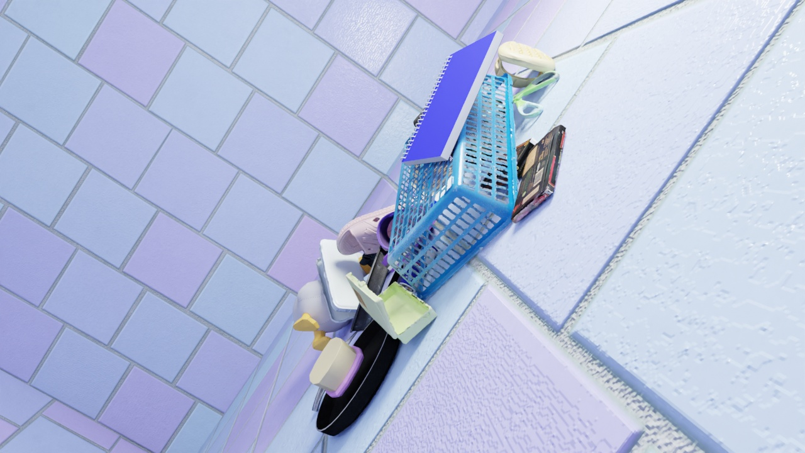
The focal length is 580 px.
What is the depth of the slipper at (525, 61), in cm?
114.7
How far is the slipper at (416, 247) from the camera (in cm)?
114.2
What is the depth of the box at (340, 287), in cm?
132.4
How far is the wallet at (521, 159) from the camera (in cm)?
92.3
